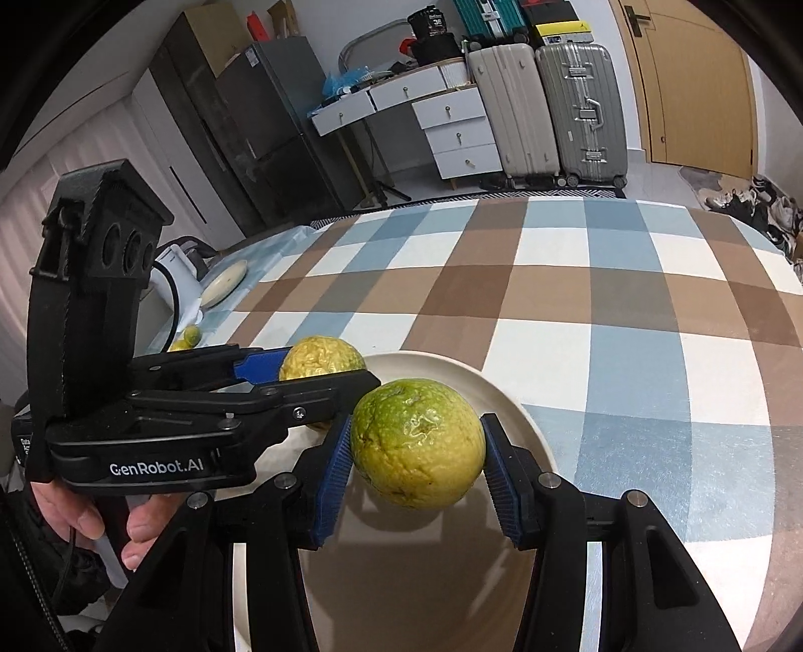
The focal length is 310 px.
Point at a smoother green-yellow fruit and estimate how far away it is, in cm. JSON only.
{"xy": [416, 435], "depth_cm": 9.3}
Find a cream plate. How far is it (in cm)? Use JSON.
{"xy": [232, 275], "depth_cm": 78.3}
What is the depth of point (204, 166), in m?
1.931
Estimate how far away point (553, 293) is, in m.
0.210
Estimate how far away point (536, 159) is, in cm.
122.3
